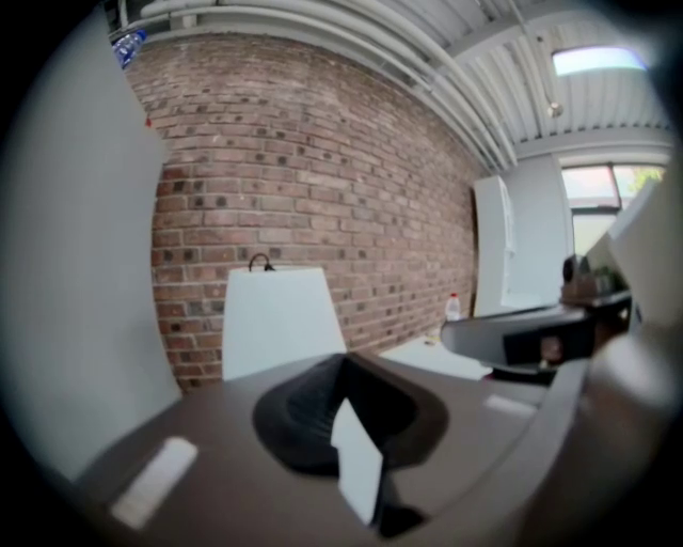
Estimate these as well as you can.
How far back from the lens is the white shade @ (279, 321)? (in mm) about 174 millimeters
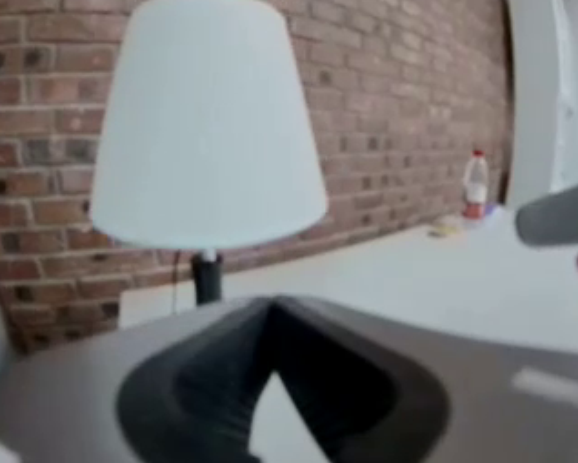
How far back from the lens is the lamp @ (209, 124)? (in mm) about 155 millimeters
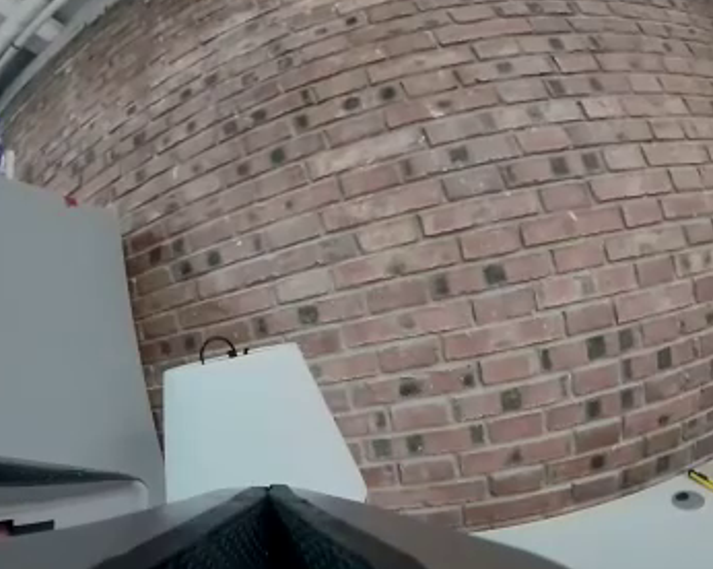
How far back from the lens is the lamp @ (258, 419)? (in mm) about 220 millimeters
